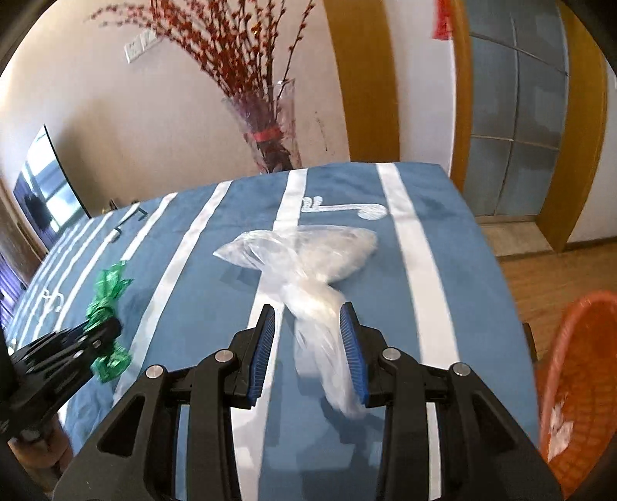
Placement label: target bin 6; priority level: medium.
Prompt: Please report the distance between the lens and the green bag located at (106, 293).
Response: approximately 171mm

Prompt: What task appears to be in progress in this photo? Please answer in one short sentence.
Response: Grippers appear to be picking up crumpled plastic items from a table.

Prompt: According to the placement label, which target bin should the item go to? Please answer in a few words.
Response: Target bin 6.

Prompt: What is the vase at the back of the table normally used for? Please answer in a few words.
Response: Holding flowers or decorative branches.

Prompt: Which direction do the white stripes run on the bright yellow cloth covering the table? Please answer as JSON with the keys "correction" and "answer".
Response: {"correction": "The cloth covering the table is blue, not bright yellow.", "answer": "The white stripes run lengthwise, from the near side of the table towards the far side."}

